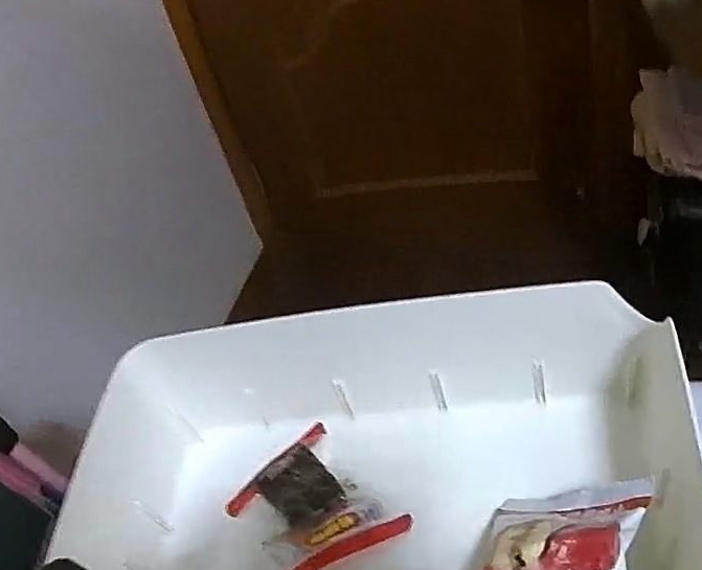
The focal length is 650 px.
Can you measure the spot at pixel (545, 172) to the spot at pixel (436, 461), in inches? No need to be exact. ~45 inches
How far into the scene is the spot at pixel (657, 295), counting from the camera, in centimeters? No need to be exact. It's 106 centimeters away.
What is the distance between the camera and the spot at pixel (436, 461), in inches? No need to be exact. It's 14 inches away.
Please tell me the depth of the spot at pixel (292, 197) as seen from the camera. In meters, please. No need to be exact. About 1.60 meters.
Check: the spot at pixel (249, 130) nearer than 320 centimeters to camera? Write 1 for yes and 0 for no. 1
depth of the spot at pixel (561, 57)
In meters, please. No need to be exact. The spot at pixel (561, 57) sits about 1.19 meters away.
